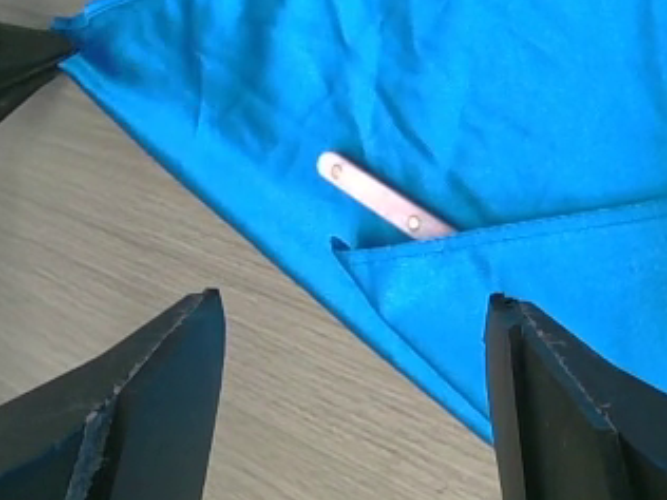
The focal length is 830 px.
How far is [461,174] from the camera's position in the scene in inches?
12.81

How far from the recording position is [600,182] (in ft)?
0.947

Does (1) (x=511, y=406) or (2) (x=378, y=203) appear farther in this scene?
(2) (x=378, y=203)

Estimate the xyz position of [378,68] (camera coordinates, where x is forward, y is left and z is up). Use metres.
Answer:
(0.349, -0.020, 0.077)

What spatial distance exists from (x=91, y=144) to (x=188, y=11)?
0.364ft

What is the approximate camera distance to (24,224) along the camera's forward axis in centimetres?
54.0

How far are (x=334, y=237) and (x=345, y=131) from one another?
1.83 inches

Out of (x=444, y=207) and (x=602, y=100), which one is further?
(x=444, y=207)

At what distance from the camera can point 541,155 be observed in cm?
30.3

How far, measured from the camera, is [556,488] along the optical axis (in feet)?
0.346

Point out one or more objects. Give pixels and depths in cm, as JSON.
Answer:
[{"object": "table knife", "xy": [387, 199], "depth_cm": 34.4}]

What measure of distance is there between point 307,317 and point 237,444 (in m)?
0.082

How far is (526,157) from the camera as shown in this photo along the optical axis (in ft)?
1.006

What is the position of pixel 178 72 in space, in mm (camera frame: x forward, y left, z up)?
(429, 80, 92)

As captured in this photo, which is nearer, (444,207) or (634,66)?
(634,66)

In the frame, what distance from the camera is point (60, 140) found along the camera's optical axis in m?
0.509

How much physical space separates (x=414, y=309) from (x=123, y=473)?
24.3 cm

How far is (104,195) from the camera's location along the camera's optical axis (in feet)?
1.578
